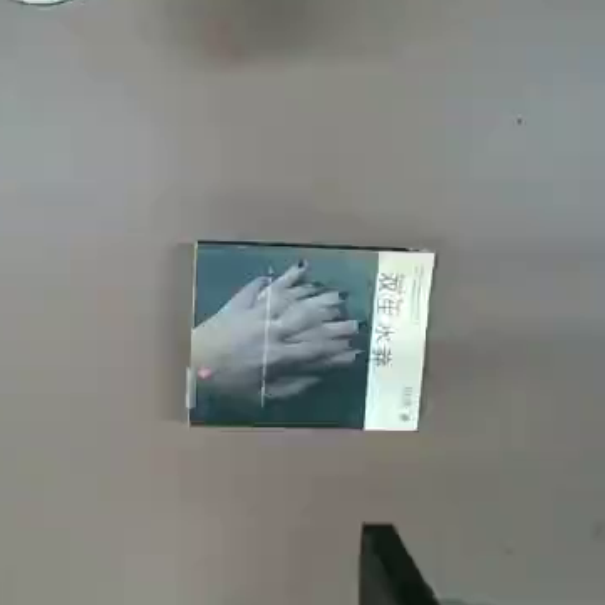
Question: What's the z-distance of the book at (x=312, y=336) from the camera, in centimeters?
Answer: 57.7 cm, roughly.

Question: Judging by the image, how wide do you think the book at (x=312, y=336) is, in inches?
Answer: I'd put it at 8.2 in.

